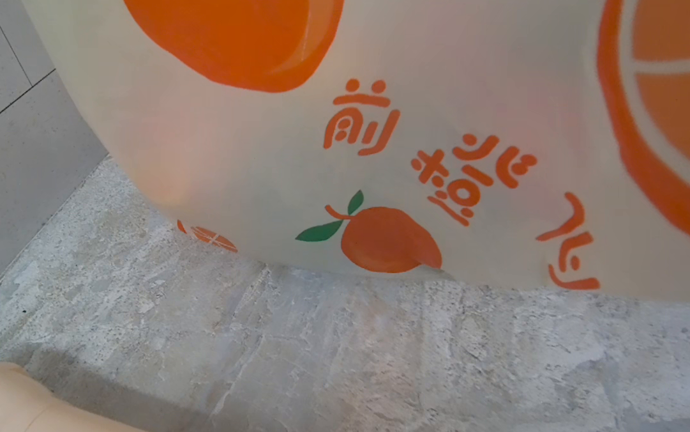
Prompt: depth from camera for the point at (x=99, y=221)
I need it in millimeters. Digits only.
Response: 247

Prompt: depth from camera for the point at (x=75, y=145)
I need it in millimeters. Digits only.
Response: 297

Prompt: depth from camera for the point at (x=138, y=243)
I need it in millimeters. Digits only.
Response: 233

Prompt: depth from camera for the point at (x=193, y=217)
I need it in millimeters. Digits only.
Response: 191

